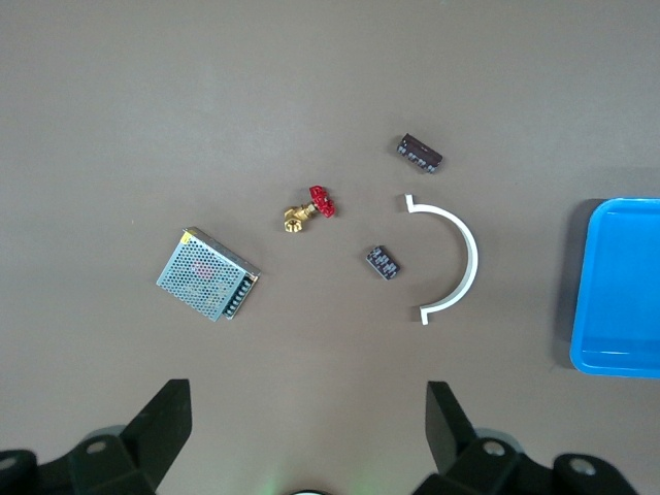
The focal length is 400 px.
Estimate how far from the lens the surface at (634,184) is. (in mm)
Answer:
about 569 millimeters
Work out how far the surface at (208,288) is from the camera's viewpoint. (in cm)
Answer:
about 62.0 centimeters
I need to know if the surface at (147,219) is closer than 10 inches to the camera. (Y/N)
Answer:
N
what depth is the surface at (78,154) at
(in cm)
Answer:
about 62.0 centimeters
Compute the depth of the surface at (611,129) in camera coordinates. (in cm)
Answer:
about 55.8 centimeters
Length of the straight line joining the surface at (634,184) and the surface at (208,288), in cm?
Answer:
about 64.7 centimeters
